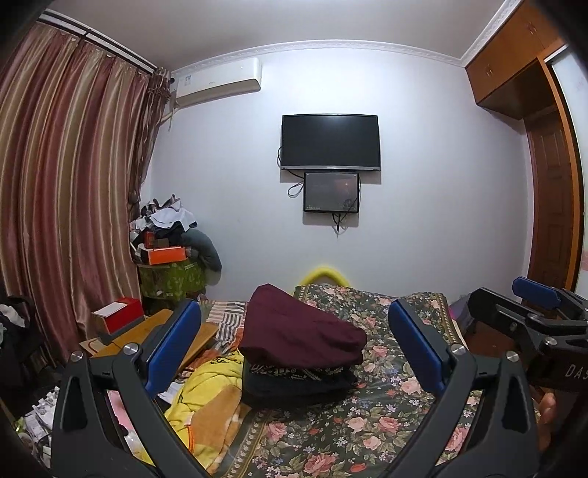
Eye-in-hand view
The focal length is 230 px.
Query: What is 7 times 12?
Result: 84
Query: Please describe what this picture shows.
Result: A robot gripper is in front of a bed with a floral cover and folded dark clothes on it, in a cluttered room with a striped curtain, an air conditioner and screens on the wall.
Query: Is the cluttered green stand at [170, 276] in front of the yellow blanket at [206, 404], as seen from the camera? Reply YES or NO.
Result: NO
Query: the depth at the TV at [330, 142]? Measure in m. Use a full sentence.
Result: From where the picture was taken, the TV at [330, 142] is about 1.52 m away.
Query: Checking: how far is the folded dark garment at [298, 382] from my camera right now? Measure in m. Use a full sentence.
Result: The distance from the camera to the folded dark garment at [298, 382] is 0.43 m.
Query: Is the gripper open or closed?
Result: It is open.
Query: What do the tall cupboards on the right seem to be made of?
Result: They seem to be made of brown wood.
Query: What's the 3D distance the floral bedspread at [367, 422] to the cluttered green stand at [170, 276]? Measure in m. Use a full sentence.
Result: The floral bedspread at [367, 422] and the cluttered green stand at [170, 276] are 1.50 m apart.
